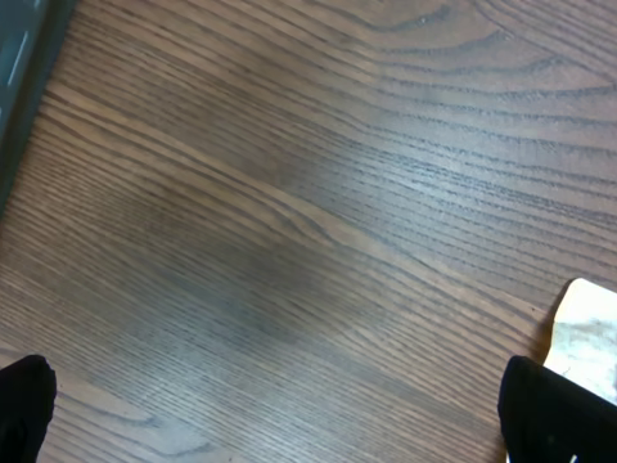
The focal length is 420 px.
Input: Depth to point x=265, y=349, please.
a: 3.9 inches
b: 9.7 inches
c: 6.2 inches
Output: b
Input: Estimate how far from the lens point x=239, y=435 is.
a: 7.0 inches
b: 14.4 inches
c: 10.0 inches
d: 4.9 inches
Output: c
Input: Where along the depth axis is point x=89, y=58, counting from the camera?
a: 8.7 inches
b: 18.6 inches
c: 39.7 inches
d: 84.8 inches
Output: a
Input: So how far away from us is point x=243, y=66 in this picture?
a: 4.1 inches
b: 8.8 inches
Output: b
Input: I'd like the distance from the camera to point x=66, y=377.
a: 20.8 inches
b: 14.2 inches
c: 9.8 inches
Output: c
